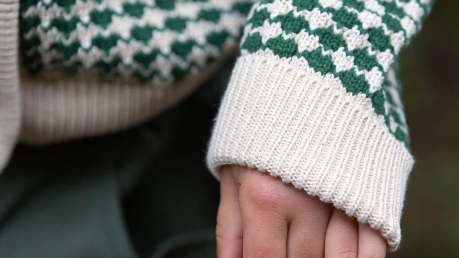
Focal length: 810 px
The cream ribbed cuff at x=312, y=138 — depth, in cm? 34.7 centimeters
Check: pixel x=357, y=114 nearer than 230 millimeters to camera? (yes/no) no
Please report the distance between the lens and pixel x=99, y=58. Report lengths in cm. 38.9 centimeters
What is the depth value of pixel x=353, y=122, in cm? 35.2 centimeters
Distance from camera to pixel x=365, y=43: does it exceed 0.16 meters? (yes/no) yes
